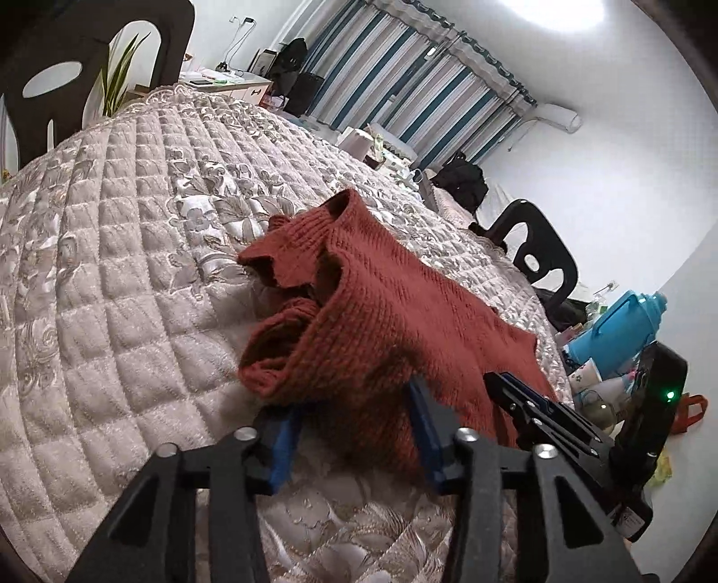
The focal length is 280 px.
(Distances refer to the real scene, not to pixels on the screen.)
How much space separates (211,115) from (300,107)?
3629mm

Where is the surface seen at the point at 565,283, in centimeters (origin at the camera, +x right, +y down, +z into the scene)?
(65.2, -7.9, 66.7)

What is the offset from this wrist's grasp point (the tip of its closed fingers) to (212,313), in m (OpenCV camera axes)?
(-0.075, -0.032, 0.002)

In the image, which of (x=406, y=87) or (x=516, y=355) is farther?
(x=406, y=87)

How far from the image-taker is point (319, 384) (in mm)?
95

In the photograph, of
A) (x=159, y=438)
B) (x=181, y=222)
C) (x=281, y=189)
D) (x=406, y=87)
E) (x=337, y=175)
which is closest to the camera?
(x=159, y=438)

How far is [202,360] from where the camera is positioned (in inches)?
4.53

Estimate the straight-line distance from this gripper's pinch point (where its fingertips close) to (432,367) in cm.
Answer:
3.9

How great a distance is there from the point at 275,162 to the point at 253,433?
287 millimetres

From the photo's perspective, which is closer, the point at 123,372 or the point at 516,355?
the point at 123,372

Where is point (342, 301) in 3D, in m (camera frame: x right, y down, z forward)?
(-0.005, -0.003, 0.106)

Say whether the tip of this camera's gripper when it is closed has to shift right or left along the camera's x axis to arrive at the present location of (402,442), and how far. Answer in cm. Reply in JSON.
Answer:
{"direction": "right", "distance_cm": 2.3}

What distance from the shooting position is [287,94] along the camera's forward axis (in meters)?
2.652

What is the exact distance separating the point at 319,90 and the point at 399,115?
1.216 meters

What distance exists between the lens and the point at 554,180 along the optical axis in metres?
2.228

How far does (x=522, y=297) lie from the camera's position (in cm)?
54.7

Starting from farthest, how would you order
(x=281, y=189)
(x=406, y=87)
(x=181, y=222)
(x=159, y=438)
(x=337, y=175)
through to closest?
(x=406, y=87)
(x=337, y=175)
(x=281, y=189)
(x=181, y=222)
(x=159, y=438)

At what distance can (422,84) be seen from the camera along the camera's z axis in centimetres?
284.7

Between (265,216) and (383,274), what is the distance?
0.359ft

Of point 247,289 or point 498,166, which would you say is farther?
point 498,166

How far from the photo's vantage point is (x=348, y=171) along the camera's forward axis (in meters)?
0.373

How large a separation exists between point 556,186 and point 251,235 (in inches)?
129.12

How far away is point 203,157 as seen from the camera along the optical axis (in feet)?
0.665

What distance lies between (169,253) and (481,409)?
22.2cm

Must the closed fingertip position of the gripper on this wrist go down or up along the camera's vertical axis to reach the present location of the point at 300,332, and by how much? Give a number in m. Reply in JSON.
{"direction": "up", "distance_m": 0.025}

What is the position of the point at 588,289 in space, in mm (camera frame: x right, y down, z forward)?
(1741, -140, 1499)

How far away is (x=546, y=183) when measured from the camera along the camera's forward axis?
7.611 ft
